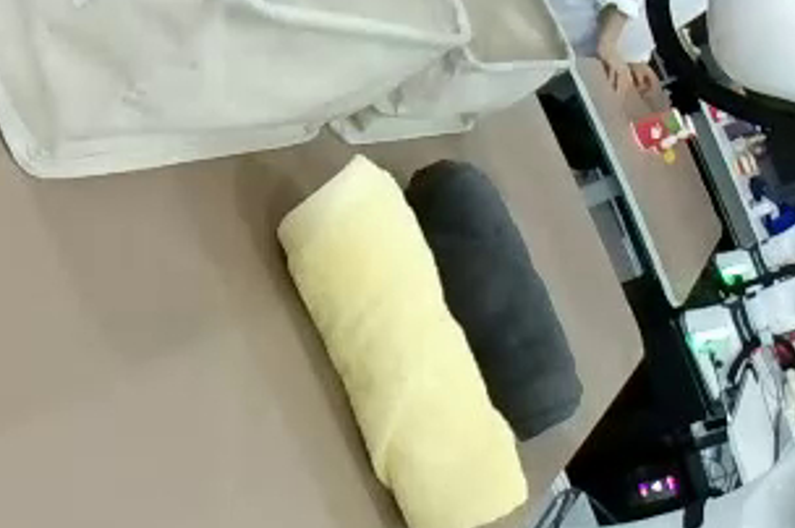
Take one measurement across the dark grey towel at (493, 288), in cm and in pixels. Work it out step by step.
Actual size ≈ 20.9 cm
Endpoints: (436, 162), (555, 424)
Apparent size = √((555 − 436)² + (424 − 162)²) = 288 px
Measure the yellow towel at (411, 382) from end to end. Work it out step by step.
Actual size ≈ 20.8 cm
Endpoints: (324, 187), (475, 523)
Apparent size = √((475 − 324)² + (523 − 187)²) = 368 px
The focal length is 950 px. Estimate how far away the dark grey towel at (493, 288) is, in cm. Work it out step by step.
Depth = focal length × actual size / apparent size = 950 × 20.9 / 288 = 68.9 cm
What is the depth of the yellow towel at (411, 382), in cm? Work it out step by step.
Depth = focal length × actual size / apparent size = 950 × 20.8 / 368 = 53.7 cm
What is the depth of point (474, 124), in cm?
87.4
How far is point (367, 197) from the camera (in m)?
0.53
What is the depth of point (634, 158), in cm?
200.8
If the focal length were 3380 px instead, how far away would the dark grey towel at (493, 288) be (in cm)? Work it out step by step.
Depth = focal length × actual size / apparent size = 3380 × 20.9 / 288 = 245.3 cm
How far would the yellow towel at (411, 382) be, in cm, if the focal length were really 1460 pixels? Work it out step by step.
Depth = focal length × actual size / apparent size = 1460 × 20.8 / 368 = 82.5 cm
